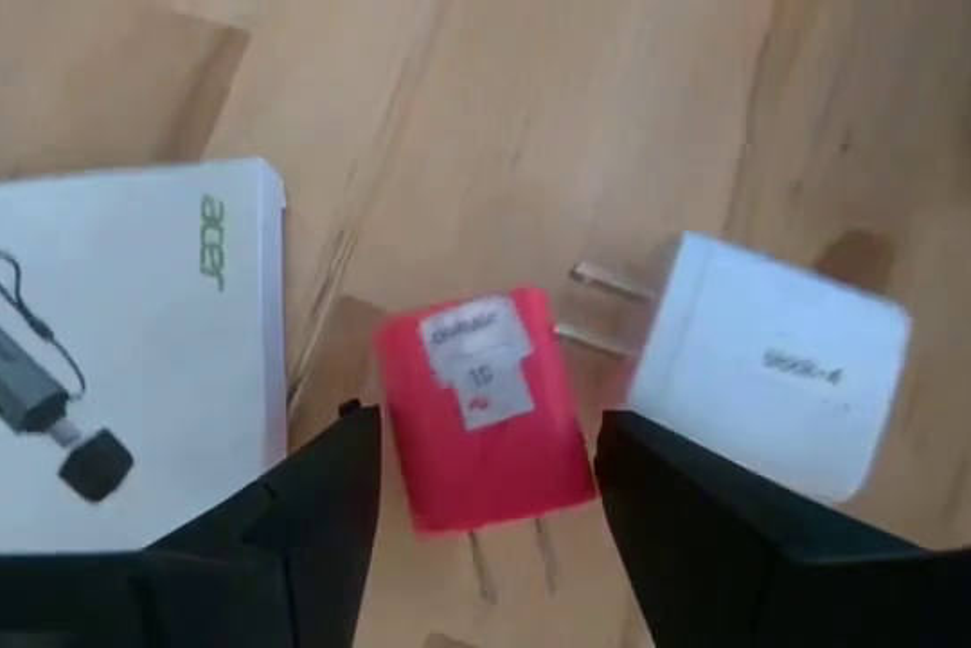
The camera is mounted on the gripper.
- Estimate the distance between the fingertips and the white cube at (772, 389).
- 5.0 cm
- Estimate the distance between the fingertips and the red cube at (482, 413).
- 0.9 cm
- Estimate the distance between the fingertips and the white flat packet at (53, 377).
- 9.0 cm
